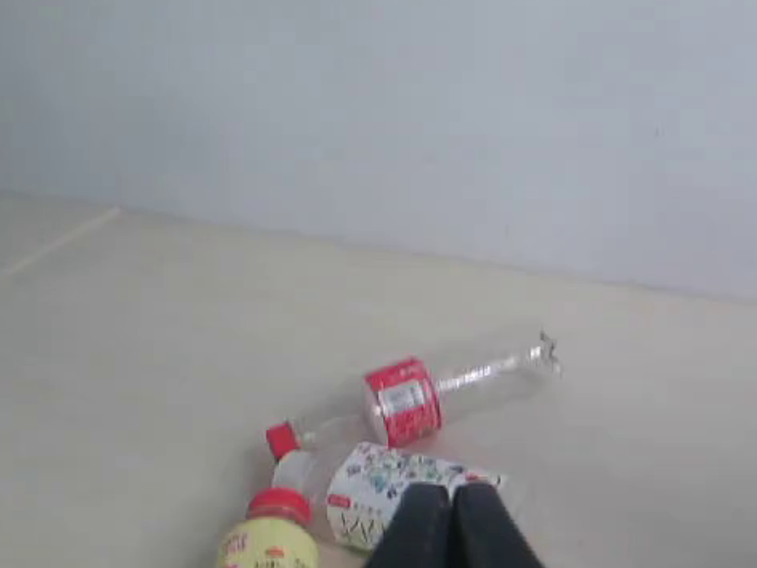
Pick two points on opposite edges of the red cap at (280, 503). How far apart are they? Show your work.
Real size ≈ 3.9 cm
Opposite edges: (252, 499), (310, 509)
Size in the image = sqrt((310 - 252)^2 + (509 - 499)^2) = 59 px
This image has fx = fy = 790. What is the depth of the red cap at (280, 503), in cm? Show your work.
Distance from the camera = focal length * real size / size in the image = 790 * 3.9 / 59 = 52.2 cm
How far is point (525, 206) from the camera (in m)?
0.812
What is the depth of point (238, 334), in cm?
80.0
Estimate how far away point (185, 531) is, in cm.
57.6
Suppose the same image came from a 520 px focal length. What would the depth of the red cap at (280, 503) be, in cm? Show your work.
Distance from the camera = focal length * real size / size in the image = 520 * 3.9 / 59 = 34.4 cm
